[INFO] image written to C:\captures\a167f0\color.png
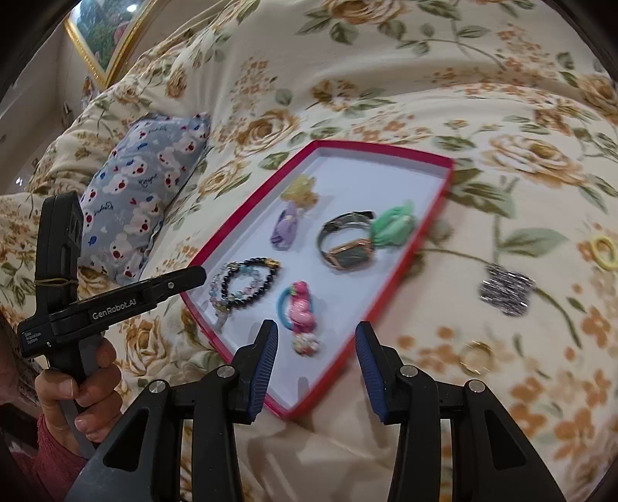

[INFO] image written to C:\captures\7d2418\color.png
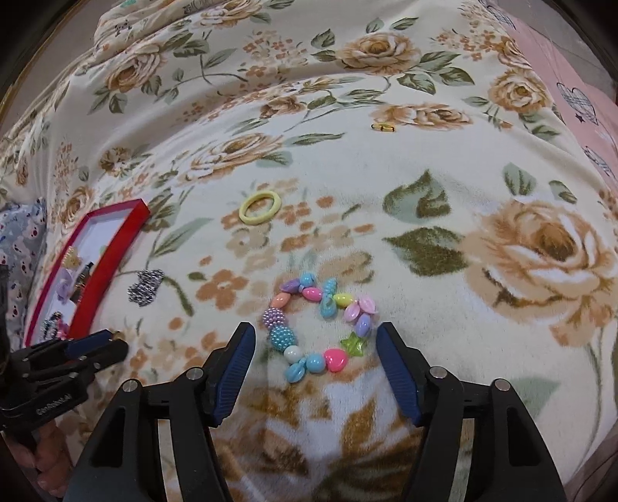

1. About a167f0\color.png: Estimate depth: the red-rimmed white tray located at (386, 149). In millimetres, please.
265 millimetres
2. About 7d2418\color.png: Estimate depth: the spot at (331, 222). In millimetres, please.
175 millimetres
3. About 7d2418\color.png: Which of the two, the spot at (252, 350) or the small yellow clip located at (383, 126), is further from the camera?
the small yellow clip located at (383, 126)
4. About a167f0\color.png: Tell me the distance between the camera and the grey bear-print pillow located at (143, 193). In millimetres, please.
477 millimetres
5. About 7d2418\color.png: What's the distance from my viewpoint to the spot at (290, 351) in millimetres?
115 millimetres
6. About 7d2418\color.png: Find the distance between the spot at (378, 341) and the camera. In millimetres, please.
108 millimetres
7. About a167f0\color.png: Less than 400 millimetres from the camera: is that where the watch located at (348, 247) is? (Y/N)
Y
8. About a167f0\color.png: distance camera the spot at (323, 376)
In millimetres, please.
144 millimetres
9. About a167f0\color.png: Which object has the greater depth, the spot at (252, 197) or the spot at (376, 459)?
the spot at (252, 197)
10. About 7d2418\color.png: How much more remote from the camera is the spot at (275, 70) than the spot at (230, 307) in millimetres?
231 millimetres
